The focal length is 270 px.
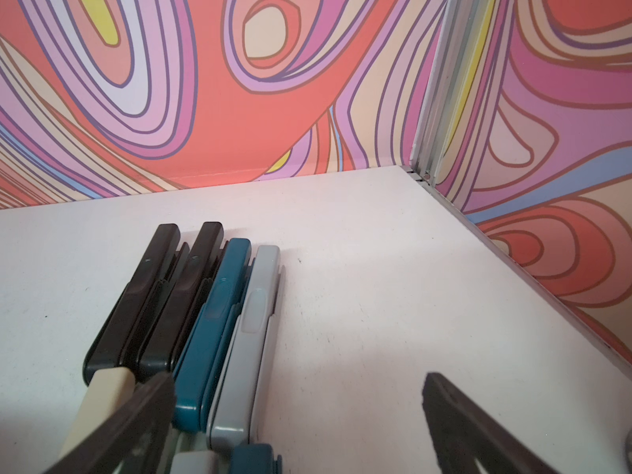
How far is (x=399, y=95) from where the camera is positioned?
421mm

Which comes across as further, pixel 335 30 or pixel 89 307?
pixel 335 30

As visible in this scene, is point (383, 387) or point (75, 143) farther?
point (75, 143)

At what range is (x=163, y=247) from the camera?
236 mm

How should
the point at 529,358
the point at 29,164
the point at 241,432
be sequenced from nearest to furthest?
the point at 241,432 → the point at 529,358 → the point at 29,164

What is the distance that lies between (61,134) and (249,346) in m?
0.41

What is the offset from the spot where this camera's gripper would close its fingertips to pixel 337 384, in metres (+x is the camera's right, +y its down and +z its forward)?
(0.020, 0.044, 0.089)

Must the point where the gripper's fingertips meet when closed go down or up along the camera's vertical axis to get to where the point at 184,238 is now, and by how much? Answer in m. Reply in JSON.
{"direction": "up", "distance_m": 0.049}

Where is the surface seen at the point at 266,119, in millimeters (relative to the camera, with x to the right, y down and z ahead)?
(-76, -165, 395)

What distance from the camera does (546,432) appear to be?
170mm

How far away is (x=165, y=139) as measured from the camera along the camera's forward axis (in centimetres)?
37.8

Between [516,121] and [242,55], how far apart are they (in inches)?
13.45

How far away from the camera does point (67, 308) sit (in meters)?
0.22

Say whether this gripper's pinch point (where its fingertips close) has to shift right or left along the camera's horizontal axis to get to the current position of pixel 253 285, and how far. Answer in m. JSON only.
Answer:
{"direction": "left", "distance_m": 0.044}

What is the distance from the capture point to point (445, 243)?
0.30m

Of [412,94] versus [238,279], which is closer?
[238,279]

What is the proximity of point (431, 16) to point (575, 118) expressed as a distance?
0.735 ft

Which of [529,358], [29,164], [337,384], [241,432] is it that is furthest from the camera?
[29,164]

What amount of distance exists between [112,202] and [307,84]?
31.8cm

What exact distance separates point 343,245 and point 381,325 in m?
0.10

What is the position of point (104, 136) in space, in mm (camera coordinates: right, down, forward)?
(-300, -134, 356)

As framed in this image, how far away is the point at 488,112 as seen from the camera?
353mm

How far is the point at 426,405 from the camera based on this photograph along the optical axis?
0.331 ft

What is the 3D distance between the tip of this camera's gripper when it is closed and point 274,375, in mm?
104

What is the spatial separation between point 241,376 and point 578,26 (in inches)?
15.24

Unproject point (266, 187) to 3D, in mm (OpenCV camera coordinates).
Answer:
(-76, -68, 391)

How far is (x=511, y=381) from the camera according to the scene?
192 mm
